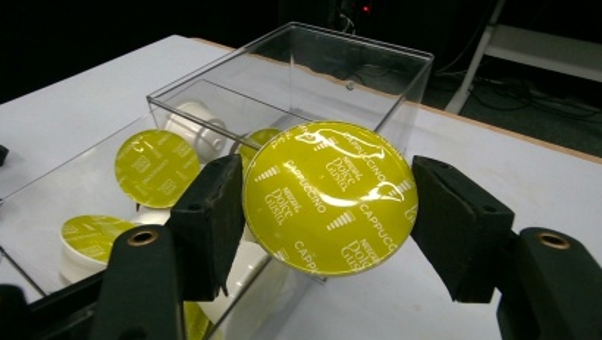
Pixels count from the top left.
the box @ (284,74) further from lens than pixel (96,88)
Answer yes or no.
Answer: No.
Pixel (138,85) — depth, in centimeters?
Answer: 45.8 centimeters.
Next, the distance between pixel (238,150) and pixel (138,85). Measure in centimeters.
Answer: 33.4 centimeters.
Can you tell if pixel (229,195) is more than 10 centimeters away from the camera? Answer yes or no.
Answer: No.
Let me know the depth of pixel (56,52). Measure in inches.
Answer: 34.5 inches.
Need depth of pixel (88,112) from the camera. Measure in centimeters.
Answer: 40.5 centimeters.
